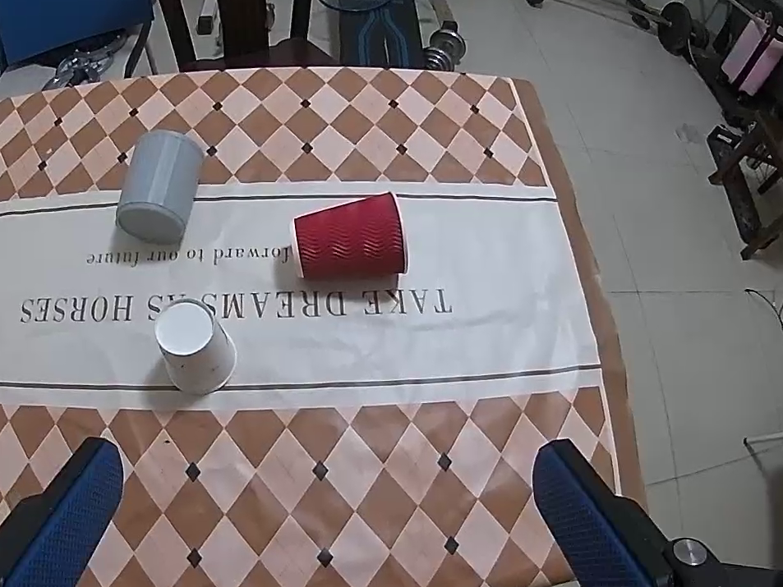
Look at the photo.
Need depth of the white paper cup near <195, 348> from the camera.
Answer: 41.1cm
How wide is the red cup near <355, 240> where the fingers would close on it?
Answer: 7.5cm
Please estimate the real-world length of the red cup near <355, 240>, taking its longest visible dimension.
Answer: 10.6cm
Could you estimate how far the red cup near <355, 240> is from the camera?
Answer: 48.4cm
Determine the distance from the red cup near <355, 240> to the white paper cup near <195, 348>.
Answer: 18.2cm
